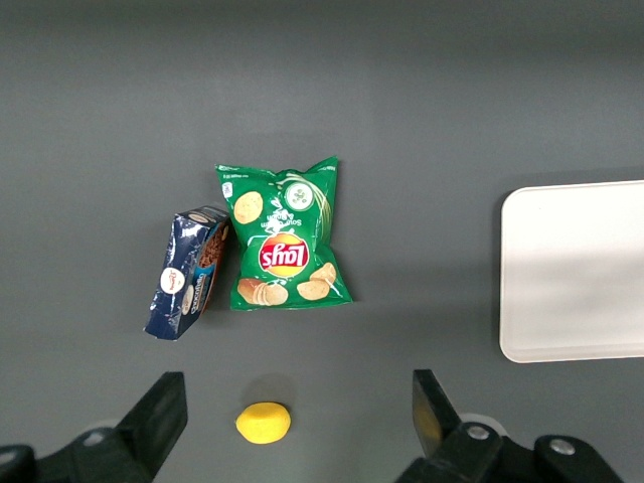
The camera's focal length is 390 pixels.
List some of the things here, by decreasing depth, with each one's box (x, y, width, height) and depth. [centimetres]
- yellow lemon: [235, 403, 56, 41]; 55.7 cm
- white tray: [500, 181, 144, 181]; 55.5 cm
- green chip bag: [216, 157, 136, 153]; 48.8 cm
- dark blue snack box: [145, 206, 84, 134]; 44.0 cm

